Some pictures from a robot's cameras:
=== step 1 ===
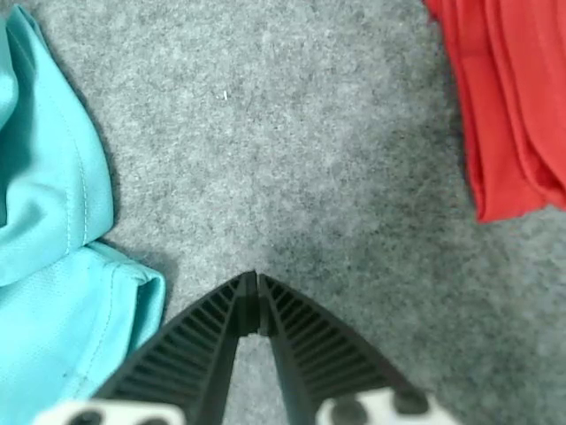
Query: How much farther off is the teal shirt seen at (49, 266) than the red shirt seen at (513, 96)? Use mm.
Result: 21 millimeters
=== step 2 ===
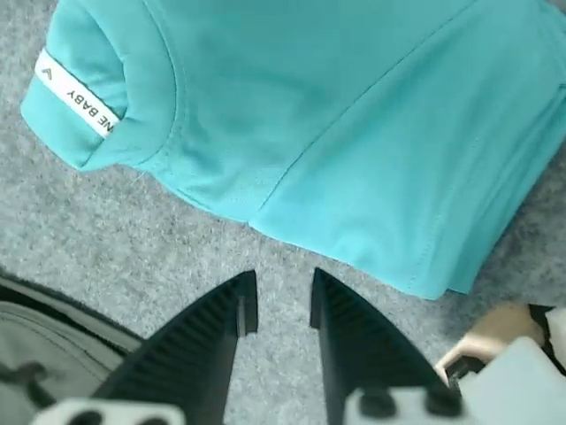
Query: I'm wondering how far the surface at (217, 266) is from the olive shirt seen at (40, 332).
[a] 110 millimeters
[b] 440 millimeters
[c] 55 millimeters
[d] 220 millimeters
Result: [a]
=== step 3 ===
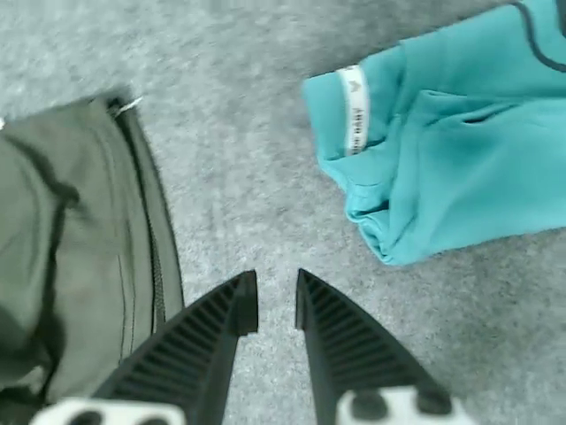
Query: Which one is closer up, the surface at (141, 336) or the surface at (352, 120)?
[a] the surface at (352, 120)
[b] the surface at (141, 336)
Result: [a]
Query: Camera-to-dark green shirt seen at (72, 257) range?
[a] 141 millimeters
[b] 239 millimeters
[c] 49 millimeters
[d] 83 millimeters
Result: [b]
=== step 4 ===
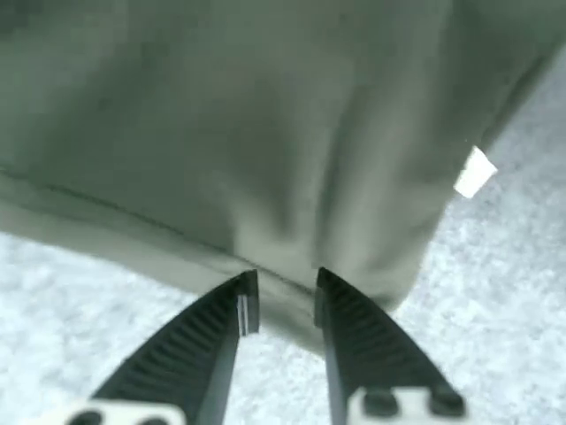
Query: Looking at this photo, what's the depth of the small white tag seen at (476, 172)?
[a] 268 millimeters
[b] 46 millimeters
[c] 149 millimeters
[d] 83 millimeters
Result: [c]
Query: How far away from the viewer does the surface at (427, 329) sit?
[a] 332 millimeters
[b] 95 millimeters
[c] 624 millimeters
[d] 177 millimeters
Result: [d]
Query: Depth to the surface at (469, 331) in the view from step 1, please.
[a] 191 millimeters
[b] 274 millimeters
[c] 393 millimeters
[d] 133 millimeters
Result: [d]
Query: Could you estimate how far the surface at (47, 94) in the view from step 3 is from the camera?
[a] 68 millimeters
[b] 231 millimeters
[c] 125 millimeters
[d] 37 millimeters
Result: [b]
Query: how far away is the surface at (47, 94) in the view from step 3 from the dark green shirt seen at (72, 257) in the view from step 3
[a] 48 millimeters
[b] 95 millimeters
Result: [b]
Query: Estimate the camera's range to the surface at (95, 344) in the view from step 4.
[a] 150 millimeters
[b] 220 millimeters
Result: [a]
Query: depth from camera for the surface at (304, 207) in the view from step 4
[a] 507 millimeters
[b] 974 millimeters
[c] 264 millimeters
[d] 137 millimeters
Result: [d]
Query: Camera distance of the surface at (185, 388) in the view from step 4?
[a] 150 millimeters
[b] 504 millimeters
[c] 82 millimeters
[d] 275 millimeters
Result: [c]
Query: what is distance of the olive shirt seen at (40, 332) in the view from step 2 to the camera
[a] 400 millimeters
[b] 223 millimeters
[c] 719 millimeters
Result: [b]
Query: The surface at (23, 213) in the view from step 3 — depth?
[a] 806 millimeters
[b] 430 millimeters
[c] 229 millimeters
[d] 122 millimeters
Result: [c]
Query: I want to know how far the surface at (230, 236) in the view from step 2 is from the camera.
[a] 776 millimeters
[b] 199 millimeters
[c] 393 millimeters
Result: [b]
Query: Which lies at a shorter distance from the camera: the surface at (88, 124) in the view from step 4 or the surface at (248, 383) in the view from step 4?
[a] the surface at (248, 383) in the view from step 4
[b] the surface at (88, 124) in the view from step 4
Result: [b]
